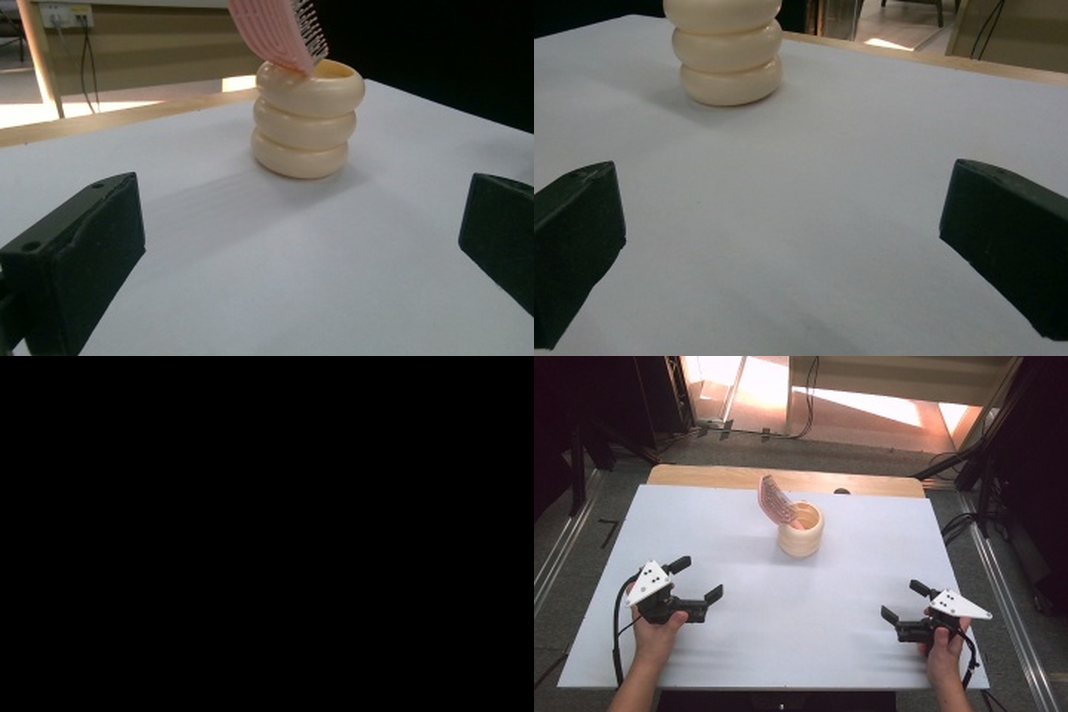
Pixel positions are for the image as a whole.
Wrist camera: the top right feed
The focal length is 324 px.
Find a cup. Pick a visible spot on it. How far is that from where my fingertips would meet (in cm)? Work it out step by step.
Where the fingertips would meet: pixel (784, 196), depth ≈ 11.2 cm
Cup: pixel (726, 52), depth ≈ 26.7 cm
Ahead = object depth - fingertip depth = 26.7 - 11.2 = 15.5 cm
Right of the fingertips ≈ -3.6 cm
Down from the fingertips ≈ -11.0 cm
Straight-line distance = √(ahead² + right² + down²) = √(15.5² + (-3.6)² + (-11.0)²) = 19.3 cm
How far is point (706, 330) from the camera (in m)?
0.140
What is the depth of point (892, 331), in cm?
13.4
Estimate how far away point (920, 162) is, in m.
0.223
